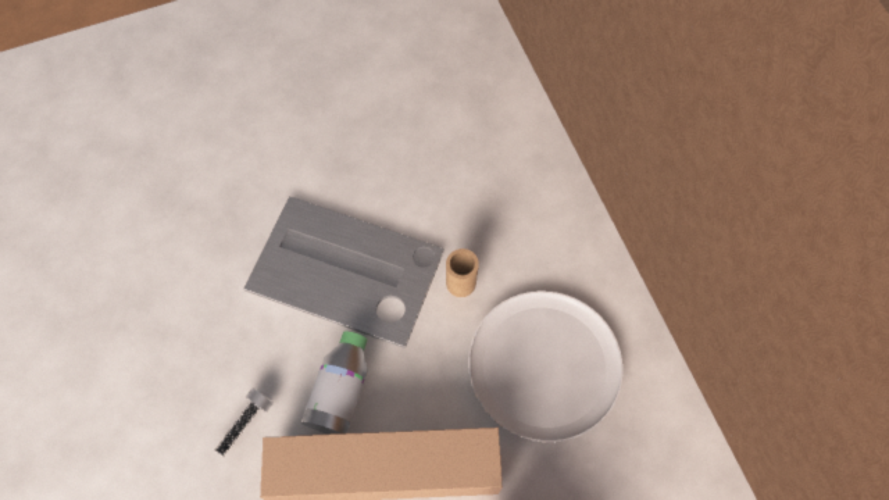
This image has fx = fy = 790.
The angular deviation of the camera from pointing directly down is 23°.
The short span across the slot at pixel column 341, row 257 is 0.027 meters.
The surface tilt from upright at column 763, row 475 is 0°.
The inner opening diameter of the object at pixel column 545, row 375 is 0.176 meters.
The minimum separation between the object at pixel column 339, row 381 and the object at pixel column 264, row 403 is 0.042 meters.
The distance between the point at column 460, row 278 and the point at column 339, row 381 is 0.178 meters.
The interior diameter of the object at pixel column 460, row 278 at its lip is 0.029 meters.
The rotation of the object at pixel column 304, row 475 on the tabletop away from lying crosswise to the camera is 2°.
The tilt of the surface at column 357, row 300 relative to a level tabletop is 0°.
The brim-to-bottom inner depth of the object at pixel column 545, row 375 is 0.010 meters.
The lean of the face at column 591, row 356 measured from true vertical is 90°.
